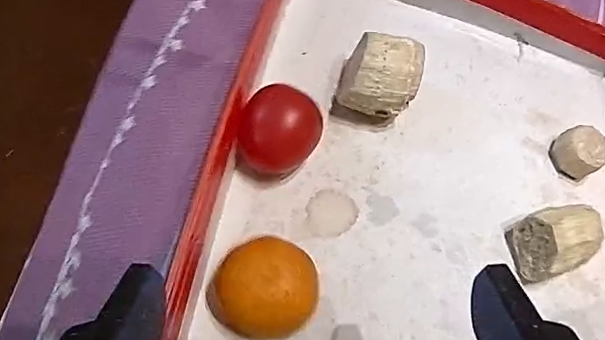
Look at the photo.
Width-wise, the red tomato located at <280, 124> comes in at 3.0 cm.
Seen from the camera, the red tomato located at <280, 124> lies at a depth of 19.2 cm.
